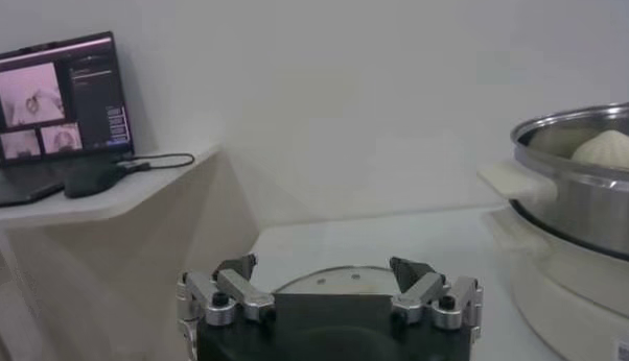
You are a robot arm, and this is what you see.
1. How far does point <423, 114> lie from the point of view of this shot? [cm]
Approximately 65.9 cm.
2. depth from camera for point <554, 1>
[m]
It's roughly 0.576 m from the lens.
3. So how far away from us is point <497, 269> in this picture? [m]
0.502 m.
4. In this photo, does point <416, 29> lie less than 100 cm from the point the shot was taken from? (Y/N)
Y
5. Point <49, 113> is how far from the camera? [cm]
Depth: 71.7 cm.
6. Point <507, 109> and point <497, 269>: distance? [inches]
About 12.1 in apart.
